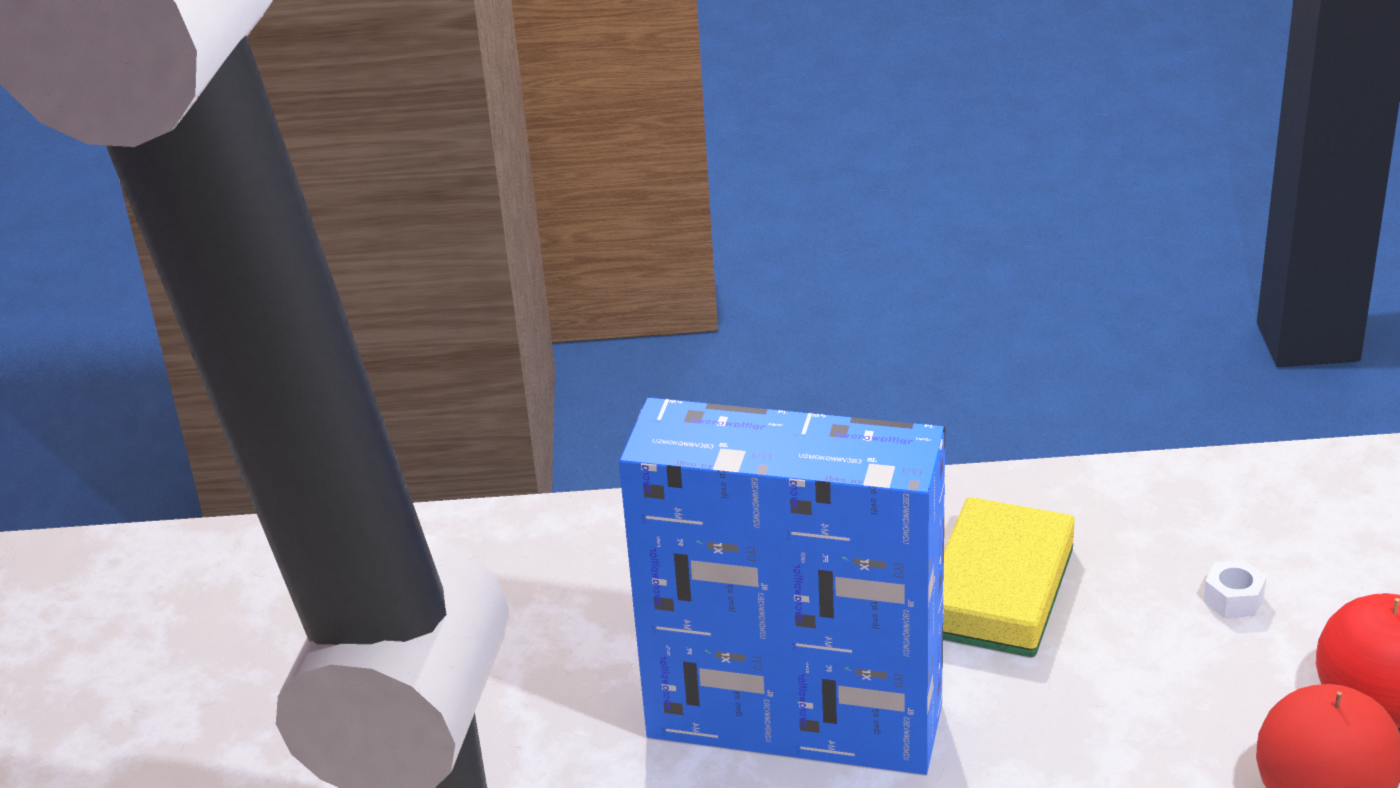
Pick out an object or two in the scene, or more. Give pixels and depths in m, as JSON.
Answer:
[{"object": "nut", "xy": [1227, 584], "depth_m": 1.319}]

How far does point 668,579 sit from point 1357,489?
497 mm

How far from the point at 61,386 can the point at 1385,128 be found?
1.604m

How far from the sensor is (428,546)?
1.026m

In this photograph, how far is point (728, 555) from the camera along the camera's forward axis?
1.148 meters

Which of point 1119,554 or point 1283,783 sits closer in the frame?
point 1283,783

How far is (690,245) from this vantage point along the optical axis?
8.561ft

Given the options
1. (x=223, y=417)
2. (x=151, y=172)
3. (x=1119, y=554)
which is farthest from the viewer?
(x=1119, y=554)

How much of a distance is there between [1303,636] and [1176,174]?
1732 mm

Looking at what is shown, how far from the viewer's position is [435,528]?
1.414 meters

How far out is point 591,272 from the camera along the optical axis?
8.616 feet

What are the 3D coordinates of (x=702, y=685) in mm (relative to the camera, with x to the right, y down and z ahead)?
(1, 164, 1210)

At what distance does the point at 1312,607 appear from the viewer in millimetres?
1304

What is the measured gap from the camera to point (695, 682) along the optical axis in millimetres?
1210

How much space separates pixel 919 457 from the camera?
1114mm

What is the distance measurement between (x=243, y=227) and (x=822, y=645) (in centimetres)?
43.6

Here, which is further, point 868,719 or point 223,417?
point 868,719

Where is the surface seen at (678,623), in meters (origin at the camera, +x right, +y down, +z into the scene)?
(-0.012, 0.127, 1.186)
